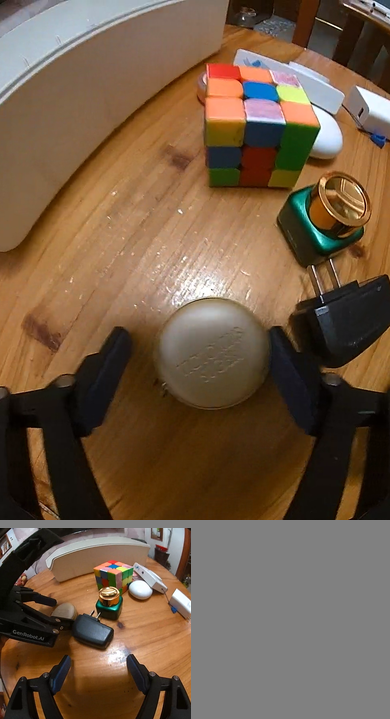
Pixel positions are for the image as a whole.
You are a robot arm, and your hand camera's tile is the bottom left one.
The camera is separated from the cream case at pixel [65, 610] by 14 cm.
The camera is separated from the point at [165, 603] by 14 cm.
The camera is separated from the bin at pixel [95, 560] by 20 cm.
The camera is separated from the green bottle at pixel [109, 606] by 12 cm.
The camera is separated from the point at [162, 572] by 20 cm.
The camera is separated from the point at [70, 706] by 8 cm.
